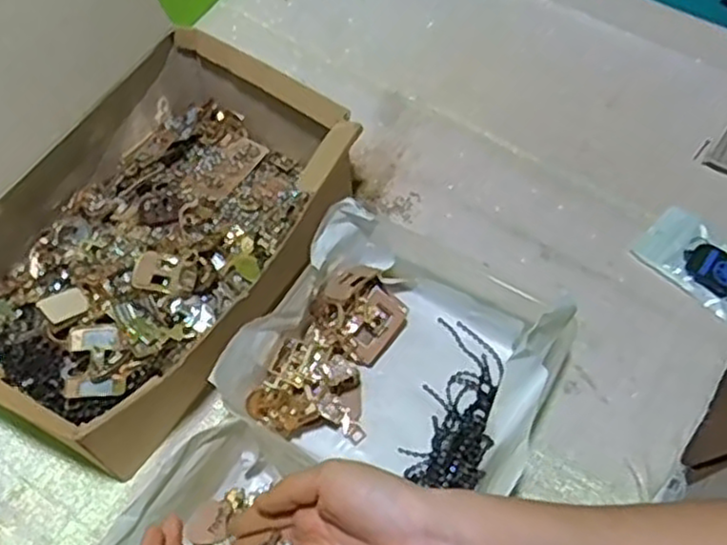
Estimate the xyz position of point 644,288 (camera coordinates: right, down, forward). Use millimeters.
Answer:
(233, 13, 627)

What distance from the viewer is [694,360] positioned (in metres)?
0.594

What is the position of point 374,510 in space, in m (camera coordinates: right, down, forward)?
(0.006, 0.119, 0.367)

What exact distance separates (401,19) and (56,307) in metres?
0.459

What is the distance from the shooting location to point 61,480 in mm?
549

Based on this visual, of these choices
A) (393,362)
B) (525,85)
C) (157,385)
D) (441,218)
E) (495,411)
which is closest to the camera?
(157,385)

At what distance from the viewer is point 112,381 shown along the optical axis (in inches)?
20.65

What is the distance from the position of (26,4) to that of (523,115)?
45.1 cm

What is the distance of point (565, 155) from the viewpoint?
704 mm

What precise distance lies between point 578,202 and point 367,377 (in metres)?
0.255

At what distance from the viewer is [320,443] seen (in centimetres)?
55.8

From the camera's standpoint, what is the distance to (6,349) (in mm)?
564

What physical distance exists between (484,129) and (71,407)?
0.445m

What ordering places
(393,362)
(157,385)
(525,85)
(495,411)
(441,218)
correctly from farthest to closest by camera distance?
(525,85), (441,218), (393,362), (495,411), (157,385)

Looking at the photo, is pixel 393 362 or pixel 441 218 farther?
pixel 441 218

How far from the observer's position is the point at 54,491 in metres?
0.545

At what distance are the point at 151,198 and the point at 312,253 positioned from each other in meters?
0.172

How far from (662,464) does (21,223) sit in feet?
1.750

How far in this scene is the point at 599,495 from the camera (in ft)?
1.796

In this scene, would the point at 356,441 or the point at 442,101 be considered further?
the point at 442,101

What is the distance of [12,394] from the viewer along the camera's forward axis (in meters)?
0.473

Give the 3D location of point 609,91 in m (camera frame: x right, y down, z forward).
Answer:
(0.239, -0.176, 0.732)
